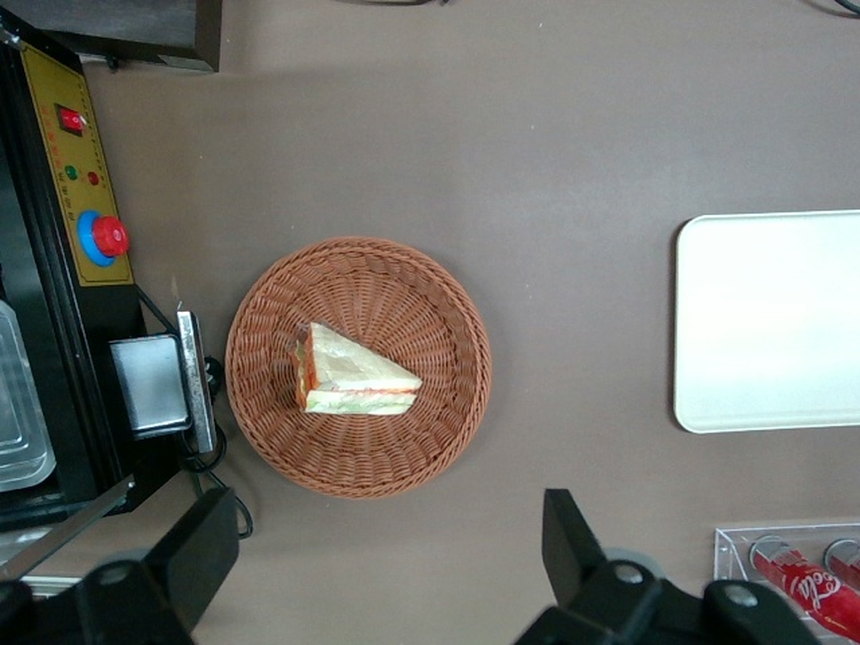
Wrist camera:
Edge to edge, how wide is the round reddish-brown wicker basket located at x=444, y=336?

29.0 centimeters

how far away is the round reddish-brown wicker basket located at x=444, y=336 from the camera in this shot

60.9 centimeters

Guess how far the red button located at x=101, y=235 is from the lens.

52.3 centimeters

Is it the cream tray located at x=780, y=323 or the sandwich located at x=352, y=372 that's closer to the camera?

the sandwich

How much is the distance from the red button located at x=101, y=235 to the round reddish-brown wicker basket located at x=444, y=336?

37.3 centimeters

